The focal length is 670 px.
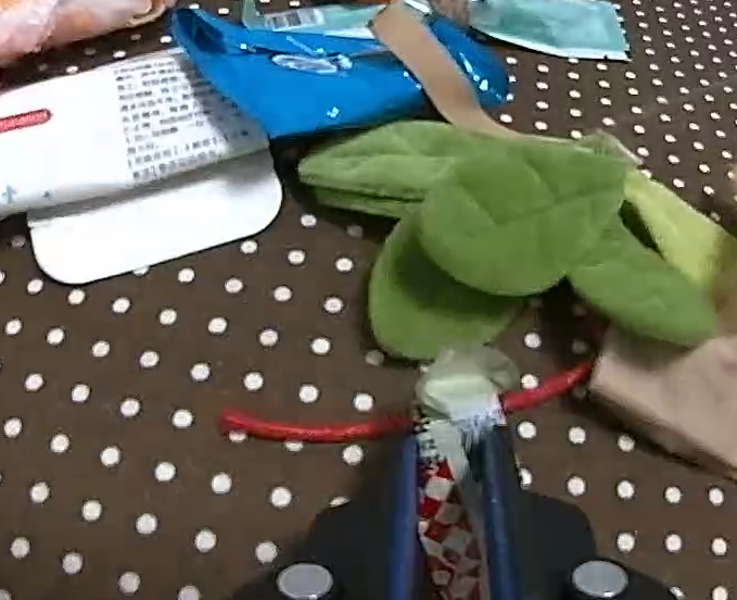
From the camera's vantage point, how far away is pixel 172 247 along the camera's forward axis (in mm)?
153

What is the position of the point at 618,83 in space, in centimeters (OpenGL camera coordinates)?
(9.0, 7.9, -22.1)

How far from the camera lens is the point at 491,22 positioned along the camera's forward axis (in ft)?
0.72

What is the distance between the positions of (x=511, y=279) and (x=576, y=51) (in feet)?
0.43

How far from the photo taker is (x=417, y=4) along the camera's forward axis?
8.24 inches

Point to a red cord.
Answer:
(308, 432)

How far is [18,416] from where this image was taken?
0.12 m

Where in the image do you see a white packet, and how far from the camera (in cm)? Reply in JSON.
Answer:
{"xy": [59, 145], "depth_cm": 14.5}

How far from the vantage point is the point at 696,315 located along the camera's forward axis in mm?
135

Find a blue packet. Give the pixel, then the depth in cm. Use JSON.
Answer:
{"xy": [330, 79], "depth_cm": 16.8}

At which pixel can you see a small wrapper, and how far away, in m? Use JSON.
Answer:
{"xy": [462, 395], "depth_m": 0.121}

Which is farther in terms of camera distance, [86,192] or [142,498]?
[86,192]

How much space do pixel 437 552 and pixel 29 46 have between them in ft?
0.57

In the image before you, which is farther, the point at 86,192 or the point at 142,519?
the point at 86,192

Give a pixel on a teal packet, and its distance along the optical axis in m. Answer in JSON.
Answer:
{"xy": [547, 20], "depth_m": 0.225}

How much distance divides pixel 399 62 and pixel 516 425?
0.10 m

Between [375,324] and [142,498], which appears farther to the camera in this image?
[375,324]

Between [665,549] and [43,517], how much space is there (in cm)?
12.4

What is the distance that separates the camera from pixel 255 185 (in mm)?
162

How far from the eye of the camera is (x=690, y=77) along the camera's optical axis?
233 mm

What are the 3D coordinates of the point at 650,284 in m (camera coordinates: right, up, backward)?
(0.064, 0.003, -0.142)

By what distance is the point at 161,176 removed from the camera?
0.15 meters

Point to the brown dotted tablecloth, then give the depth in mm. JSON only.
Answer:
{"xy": [4, 427], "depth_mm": 122}
